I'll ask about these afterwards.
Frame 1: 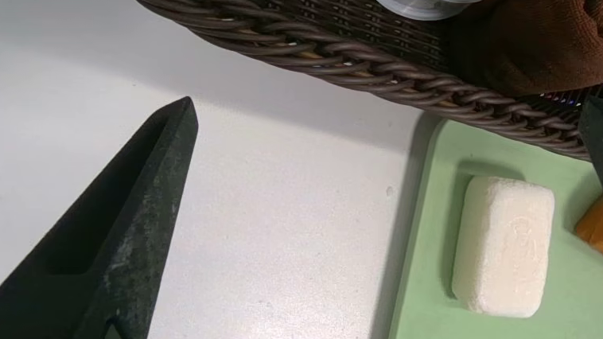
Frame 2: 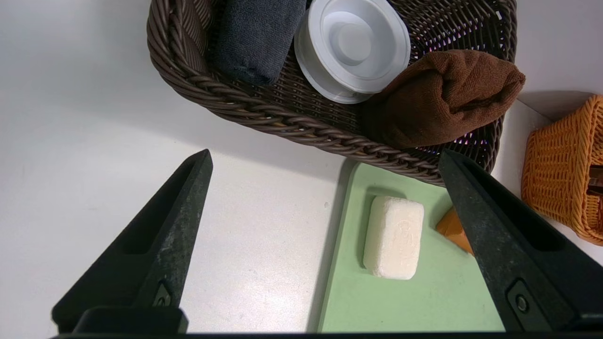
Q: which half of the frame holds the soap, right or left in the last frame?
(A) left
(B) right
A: (B)
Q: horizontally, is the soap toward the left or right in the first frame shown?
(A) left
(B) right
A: (B)
